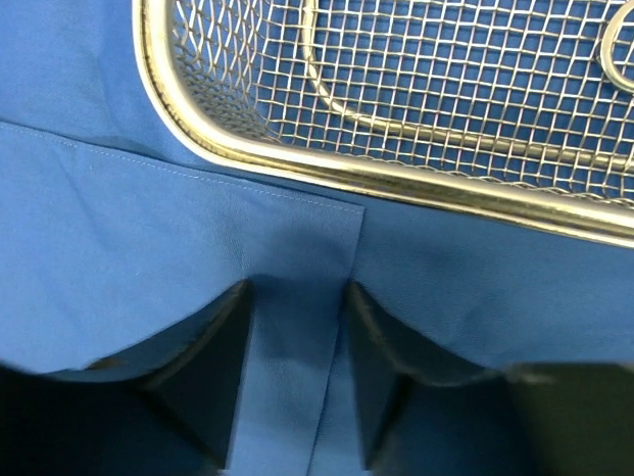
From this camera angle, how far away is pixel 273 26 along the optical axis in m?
0.136

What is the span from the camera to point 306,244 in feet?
0.489

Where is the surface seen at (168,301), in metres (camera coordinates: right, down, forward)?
(-0.061, 0.026, 0.164)

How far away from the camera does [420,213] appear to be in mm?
141

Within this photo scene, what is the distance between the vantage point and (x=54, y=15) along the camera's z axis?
0.149 metres

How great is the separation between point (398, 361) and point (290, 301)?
0.083 meters

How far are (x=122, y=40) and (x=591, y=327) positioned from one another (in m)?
0.197

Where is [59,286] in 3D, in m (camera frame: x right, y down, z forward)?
(-0.113, 0.021, 0.173)

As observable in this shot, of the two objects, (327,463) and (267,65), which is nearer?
(267,65)

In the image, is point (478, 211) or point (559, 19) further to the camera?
point (559, 19)

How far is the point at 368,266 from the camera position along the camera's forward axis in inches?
5.81

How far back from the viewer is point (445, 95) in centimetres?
13.1

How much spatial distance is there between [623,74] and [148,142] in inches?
6.32

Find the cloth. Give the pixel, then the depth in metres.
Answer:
(111, 228), 0.162 metres

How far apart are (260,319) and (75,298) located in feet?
0.279

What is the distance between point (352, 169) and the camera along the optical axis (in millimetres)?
78

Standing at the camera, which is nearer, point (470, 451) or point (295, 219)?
point (470, 451)

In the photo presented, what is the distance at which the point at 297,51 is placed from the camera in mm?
137
